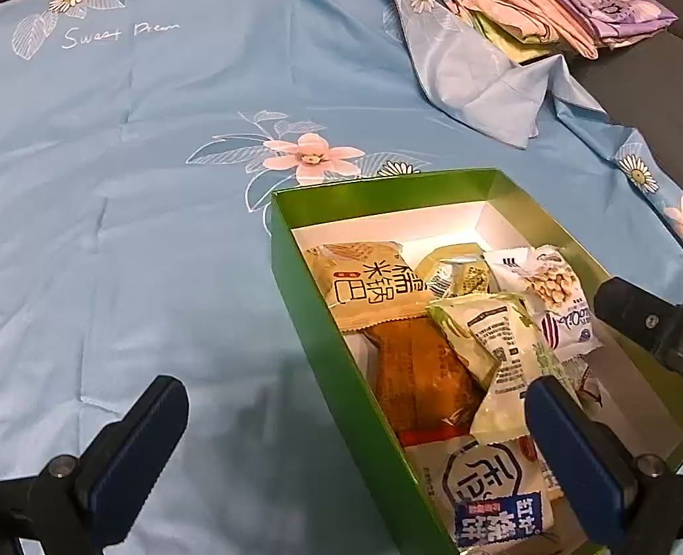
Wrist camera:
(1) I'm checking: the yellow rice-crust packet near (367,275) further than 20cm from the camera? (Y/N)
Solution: Y
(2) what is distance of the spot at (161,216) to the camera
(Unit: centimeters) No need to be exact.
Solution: 33cm
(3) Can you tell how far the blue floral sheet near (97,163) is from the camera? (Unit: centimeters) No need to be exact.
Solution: 37cm
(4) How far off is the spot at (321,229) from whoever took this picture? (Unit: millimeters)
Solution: 295mm
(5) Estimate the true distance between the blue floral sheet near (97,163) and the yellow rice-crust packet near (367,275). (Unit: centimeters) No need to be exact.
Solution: 33cm
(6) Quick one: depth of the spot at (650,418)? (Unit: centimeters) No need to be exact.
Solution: 21cm
